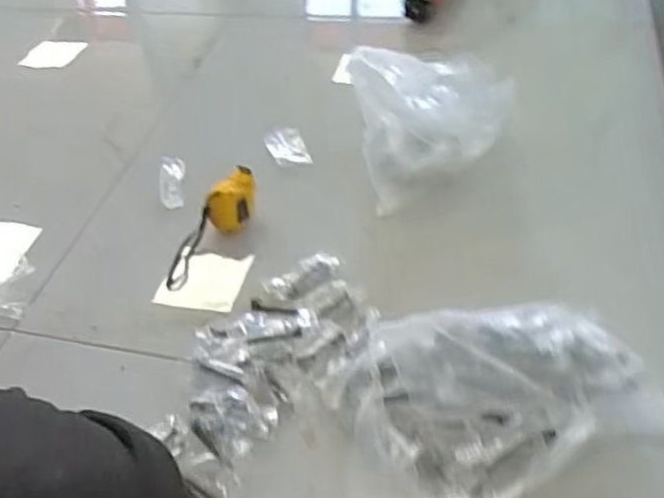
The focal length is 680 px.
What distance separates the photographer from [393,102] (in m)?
0.96

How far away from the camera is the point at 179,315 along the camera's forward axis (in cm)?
79.1

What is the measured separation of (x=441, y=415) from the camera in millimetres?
629

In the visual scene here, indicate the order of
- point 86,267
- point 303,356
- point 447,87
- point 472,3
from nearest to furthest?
point 303,356 < point 86,267 < point 447,87 < point 472,3

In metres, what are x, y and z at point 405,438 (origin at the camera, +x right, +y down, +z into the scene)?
(0.067, 0.172, 0.631)

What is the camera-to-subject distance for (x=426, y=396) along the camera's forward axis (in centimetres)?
63.1

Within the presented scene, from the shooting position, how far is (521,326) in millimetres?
658

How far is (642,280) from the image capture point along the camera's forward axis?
0.85m

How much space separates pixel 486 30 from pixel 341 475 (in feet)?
3.11

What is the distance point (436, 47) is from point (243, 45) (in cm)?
38.0

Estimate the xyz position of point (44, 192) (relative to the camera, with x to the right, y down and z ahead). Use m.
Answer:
(-0.429, -0.085, 0.982)

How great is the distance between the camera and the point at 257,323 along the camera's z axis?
0.76m

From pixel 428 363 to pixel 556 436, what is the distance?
5.02 inches

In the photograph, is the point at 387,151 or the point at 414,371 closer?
the point at 414,371

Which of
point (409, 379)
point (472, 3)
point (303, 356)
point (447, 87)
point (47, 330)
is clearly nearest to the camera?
point (409, 379)

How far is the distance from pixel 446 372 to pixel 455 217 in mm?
285

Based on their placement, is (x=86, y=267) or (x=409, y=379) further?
(x=86, y=267)

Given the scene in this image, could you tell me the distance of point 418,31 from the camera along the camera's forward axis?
1.28 metres

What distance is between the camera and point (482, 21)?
1.27 meters

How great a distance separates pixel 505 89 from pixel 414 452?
0.57 metres

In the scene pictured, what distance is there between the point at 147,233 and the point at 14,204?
0.21 m

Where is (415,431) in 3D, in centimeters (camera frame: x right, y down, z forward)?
(7.6, 16.7, 63.4)

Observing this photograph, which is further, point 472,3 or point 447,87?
point 472,3
